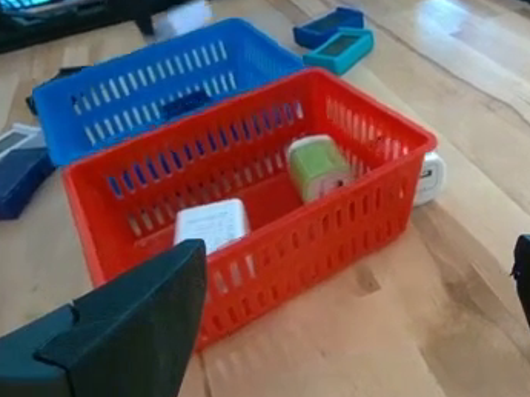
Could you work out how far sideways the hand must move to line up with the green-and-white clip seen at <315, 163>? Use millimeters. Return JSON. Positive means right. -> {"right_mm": -16}
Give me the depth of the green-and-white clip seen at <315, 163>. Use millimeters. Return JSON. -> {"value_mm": 275}
